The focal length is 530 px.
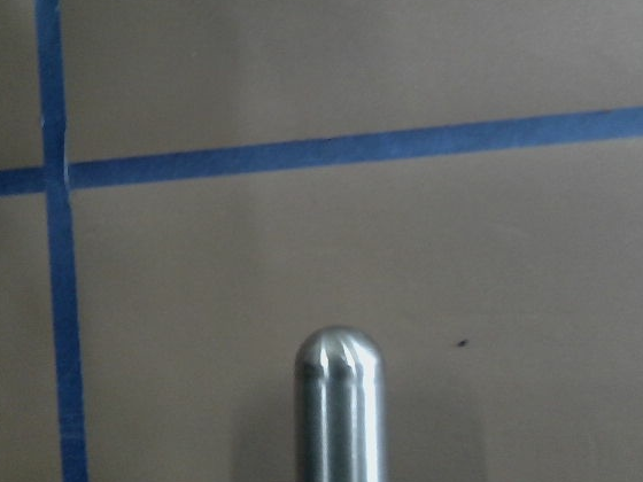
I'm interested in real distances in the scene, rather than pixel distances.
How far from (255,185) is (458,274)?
0.074 metres

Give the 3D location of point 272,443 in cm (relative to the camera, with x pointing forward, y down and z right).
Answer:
(17.9, 6.8, -1.6)

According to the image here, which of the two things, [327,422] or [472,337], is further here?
[472,337]

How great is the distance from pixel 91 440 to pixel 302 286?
92 millimetres

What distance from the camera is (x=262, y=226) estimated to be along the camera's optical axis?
182 millimetres

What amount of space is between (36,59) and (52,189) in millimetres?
49

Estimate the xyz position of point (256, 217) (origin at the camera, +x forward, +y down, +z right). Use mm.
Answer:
(182, -8, -22)

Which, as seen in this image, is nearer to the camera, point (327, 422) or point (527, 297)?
point (327, 422)

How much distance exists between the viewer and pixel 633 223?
170mm

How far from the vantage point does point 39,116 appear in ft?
0.627

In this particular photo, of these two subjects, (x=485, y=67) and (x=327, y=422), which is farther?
(x=485, y=67)

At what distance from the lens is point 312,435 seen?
13.9 centimetres

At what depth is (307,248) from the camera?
0.590ft

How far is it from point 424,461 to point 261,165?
11.1cm

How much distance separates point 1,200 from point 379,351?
14.6 cm

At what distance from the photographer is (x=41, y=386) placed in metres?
0.187

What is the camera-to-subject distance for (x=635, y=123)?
0.171 m

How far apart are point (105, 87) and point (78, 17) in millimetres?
29

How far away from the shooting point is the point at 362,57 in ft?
0.592

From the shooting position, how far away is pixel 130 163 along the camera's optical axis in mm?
187

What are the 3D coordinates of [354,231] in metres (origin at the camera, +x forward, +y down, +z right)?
(0.179, -0.003, 0.011)
